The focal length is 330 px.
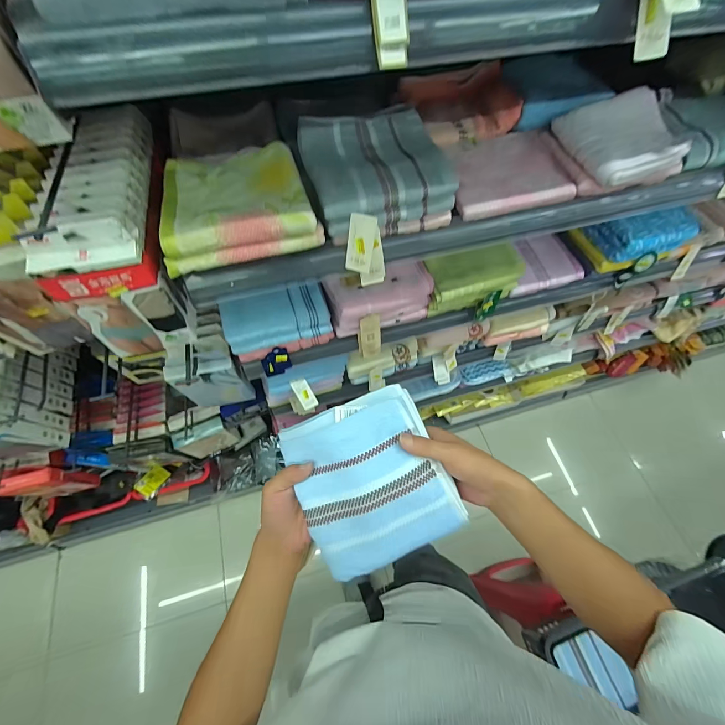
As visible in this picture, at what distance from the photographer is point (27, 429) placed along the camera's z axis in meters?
0.66

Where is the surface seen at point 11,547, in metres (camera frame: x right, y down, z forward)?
(-1.210, 0.638, 1.148)

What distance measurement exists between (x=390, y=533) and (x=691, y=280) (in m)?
1.25

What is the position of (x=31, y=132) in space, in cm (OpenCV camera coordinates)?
(-27.9, -19.4, 28.1)

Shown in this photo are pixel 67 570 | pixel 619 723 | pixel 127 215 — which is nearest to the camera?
pixel 619 723

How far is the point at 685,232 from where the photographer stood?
2.318 feet

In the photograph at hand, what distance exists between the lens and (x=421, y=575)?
626 millimetres

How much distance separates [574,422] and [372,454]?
2.01 m

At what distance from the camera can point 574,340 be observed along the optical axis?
1.25m

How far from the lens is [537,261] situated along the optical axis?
2.534 ft

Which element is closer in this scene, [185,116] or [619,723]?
[619,723]

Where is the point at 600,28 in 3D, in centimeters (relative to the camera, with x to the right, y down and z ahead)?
(22.7, -31.9, 31.9)

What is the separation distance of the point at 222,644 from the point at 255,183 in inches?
21.21

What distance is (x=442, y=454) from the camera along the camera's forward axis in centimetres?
35.2

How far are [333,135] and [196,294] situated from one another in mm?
292

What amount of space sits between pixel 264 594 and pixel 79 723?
1.75 m

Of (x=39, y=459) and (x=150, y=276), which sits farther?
(x=39, y=459)

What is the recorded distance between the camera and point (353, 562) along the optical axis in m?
0.36

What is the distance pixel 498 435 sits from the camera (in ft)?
7.43

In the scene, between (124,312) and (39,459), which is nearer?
(124,312)

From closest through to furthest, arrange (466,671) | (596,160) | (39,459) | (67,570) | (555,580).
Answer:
(466,671), (555,580), (596,160), (39,459), (67,570)

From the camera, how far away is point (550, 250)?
2.612 feet

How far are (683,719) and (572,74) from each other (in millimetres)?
864
